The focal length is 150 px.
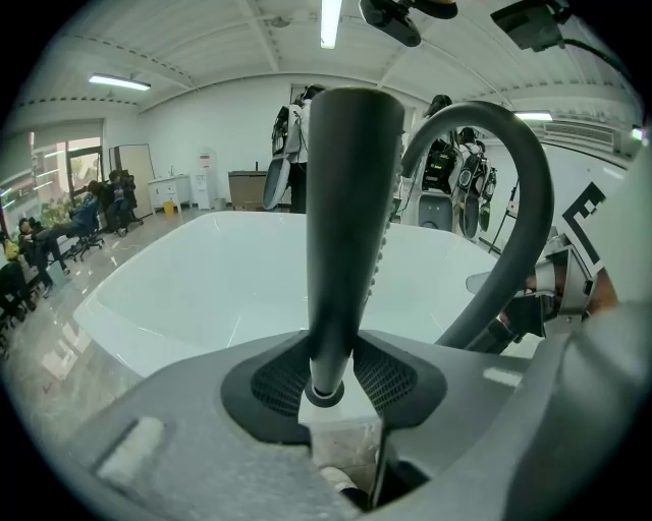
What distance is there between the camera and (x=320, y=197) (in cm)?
5.8

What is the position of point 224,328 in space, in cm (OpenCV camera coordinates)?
(-44.0, 29.6, 53.5)

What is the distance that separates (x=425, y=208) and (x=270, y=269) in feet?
3.625

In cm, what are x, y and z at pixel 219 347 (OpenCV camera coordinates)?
(-42.8, 35.0, 47.0)

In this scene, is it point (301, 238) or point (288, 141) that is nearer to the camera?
point (301, 238)

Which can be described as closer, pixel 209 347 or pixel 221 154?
pixel 209 347

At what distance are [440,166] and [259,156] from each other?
2945 millimetres

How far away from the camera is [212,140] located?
2.144 m

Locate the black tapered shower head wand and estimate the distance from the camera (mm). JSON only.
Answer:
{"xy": [342, 223], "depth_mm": 60}

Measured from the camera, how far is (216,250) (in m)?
0.616

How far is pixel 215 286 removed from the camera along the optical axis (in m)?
0.578

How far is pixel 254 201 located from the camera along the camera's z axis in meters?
2.441

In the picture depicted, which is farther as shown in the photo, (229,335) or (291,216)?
(291,216)

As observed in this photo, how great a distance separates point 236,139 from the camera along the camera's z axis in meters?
2.240

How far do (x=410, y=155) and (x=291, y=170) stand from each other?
3.921 feet

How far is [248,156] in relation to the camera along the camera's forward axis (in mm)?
2426

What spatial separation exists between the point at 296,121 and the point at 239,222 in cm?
84.3

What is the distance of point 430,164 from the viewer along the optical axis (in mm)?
875
